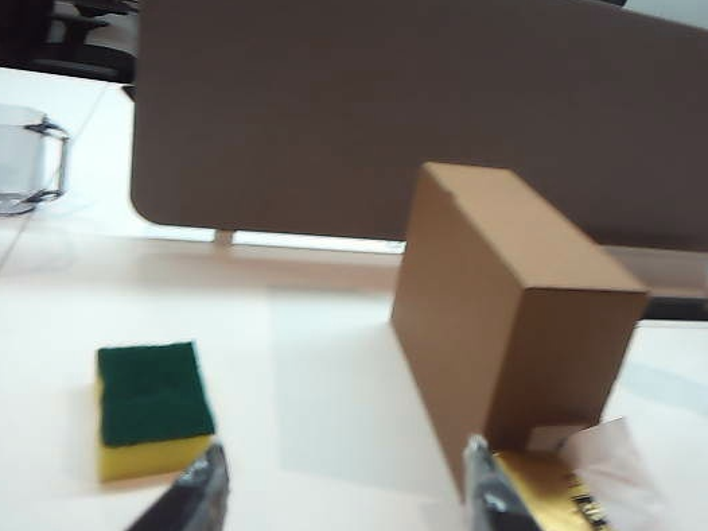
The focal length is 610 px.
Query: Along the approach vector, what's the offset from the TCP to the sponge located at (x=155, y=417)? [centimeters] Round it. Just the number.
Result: 23
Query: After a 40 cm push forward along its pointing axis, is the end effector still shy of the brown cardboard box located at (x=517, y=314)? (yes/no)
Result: no
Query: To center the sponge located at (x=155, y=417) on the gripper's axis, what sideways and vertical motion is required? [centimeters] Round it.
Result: 16 to the left, 23 down
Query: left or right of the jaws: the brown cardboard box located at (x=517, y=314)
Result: right
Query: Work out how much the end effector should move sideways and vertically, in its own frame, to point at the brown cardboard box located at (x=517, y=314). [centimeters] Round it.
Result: 7 to the right, 15 down
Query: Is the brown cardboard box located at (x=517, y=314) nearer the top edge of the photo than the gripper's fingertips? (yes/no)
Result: yes
